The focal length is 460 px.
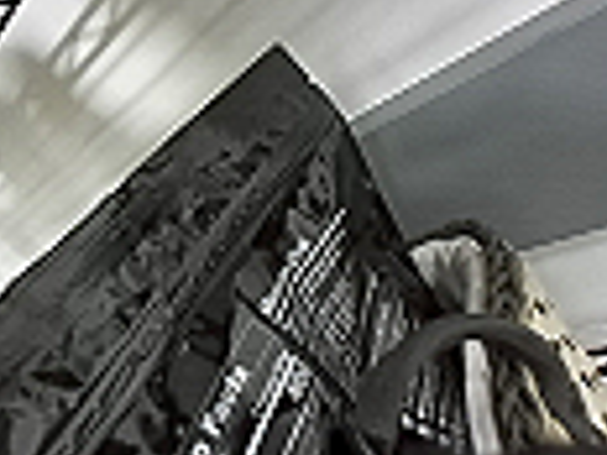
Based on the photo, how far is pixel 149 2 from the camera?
293mm

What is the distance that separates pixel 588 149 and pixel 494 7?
0.09m

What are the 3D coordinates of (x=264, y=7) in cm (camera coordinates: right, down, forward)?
(-2.3, -13.0, 26.8)

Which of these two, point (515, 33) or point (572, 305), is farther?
point (572, 305)

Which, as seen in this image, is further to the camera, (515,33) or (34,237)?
(34,237)

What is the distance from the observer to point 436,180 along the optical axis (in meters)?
0.28

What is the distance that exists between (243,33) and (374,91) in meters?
0.09

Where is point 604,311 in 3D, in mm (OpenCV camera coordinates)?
(229, 64, 356)

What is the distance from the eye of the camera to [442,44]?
248mm

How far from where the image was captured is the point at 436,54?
0.25 metres

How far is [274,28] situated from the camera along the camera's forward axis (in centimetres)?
27.4

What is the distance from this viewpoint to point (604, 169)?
0.25m

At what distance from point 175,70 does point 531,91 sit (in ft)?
0.74

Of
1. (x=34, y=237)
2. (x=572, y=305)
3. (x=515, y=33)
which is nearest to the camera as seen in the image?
(x=515, y=33)

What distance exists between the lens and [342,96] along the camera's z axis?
28.7 centimetres

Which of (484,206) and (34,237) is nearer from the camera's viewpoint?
(484,206)

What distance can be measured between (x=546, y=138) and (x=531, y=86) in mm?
31

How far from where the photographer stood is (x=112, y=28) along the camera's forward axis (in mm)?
318

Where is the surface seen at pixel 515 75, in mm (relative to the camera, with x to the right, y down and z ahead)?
(105, -76, 231)

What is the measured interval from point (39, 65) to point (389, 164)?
30.0 cm

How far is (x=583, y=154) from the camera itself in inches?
9.62

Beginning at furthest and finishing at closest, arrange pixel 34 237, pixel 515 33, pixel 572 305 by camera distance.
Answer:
1. pixel 34 237
2. pixel 572 305
3. pixel 515 33

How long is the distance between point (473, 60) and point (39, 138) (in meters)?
0.39
